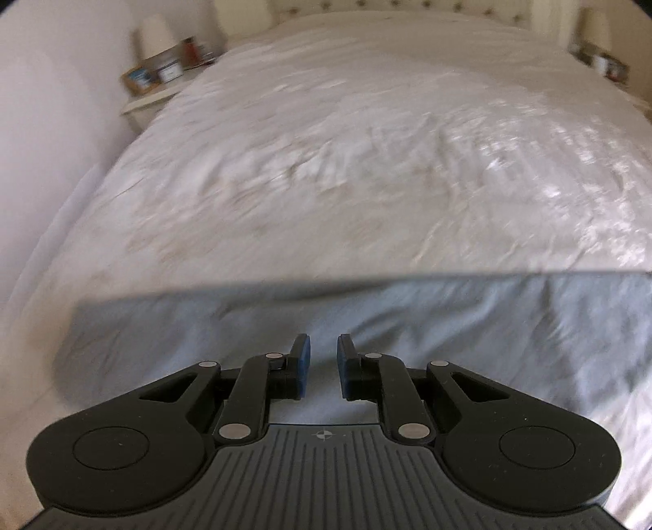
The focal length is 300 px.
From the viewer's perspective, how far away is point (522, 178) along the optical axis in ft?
1.185

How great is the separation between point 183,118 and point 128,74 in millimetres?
1087

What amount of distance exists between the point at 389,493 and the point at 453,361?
23.2 centimetres

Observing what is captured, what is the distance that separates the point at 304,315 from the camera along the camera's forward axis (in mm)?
295

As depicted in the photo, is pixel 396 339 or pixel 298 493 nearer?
pixel 298 493

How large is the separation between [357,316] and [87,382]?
33.7cm

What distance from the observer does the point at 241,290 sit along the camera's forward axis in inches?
12.76

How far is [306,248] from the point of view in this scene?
0.346 meters

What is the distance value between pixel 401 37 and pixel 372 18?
0.268 metres

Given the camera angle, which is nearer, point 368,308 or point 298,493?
point 298,493

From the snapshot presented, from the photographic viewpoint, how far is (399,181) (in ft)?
1.274

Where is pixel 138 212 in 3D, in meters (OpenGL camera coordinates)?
(-0.319, 0.104, -0.440)

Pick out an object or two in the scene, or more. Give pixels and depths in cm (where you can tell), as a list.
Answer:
- nightstand (150, 99): 106.8 cm
- grey pants (448, 326): 26.5 cm
- wall (49, 122)
- white bedspread (346, 163): 42.7 cm

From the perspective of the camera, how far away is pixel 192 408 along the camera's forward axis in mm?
66

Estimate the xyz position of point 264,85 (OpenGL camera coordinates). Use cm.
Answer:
(-15.2, 48.0, -65.6)

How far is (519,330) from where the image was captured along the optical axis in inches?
9.66

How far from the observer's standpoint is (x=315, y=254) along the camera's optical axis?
33.8cm

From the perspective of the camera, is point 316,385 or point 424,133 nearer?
point 316,385
